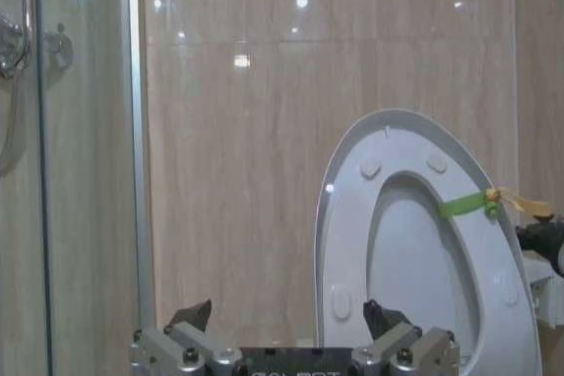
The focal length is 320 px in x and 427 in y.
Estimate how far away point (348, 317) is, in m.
0.557
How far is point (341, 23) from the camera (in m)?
0.936
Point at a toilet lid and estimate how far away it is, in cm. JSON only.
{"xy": [387, 248], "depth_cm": 63.1}
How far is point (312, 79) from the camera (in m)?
0.925
